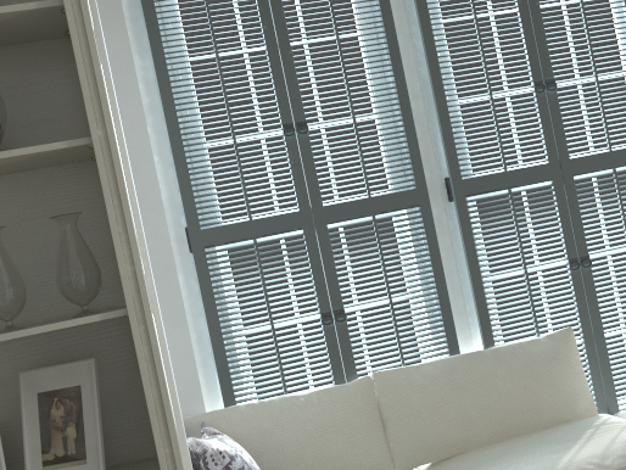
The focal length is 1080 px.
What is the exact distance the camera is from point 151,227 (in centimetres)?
372

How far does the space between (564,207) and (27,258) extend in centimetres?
202

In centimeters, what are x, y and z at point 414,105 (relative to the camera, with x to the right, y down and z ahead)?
(37, -47, 394)

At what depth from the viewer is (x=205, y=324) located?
12.4 feet

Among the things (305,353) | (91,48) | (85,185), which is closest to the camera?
(91,48)

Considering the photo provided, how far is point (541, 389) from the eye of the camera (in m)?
3.76

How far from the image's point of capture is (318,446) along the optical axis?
11.9 ft

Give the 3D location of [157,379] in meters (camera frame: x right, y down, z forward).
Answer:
(-0.36, 0.33, 2.53)

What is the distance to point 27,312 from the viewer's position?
112 inches

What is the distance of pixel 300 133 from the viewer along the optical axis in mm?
3792

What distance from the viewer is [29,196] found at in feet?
9.38

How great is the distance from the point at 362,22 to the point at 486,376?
4.44 ft

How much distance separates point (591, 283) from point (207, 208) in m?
1.44

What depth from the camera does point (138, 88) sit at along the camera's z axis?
3.73 meters

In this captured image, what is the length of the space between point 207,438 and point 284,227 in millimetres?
844

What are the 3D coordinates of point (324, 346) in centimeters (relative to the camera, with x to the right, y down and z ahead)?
(4, 39, 379)

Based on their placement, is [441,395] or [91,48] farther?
[441,395]

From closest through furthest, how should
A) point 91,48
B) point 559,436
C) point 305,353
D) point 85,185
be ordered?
1. point 91,48
2. point 85,185
3. point 559,436
4. point 305,353

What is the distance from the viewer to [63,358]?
2.85 m

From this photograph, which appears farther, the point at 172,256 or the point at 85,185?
the point at 172,256

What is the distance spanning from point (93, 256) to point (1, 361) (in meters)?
0.38

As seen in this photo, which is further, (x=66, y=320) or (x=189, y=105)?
(x=189, y=105)

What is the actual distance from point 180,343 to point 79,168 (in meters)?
1.01
